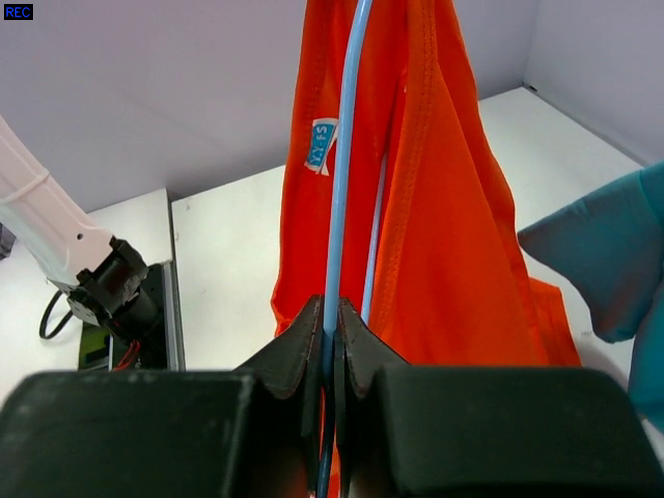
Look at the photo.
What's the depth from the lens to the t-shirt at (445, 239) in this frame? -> approximately 21.0 cm
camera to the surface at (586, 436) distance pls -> approximately 2.9 cm
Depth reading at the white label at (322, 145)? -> approximately 18.8 cm
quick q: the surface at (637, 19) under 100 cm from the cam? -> yes
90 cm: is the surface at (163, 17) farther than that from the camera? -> no
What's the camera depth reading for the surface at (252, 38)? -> approximately 61.4 cm
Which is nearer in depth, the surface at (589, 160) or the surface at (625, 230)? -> the surface at (625, 230)
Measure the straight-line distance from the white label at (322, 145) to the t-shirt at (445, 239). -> approximately 7.9 cm
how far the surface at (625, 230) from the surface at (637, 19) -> approximately 44.1 cm
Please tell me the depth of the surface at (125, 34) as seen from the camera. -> approximately 55.8 cm
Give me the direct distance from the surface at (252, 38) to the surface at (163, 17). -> approximately 12.6 cm
